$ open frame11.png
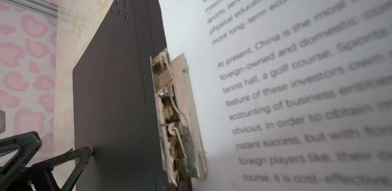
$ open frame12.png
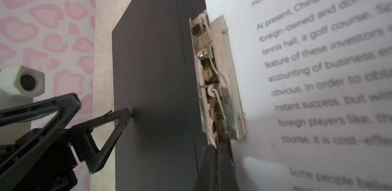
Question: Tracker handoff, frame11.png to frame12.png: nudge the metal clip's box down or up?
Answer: up

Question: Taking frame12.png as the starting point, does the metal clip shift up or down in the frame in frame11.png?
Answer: down

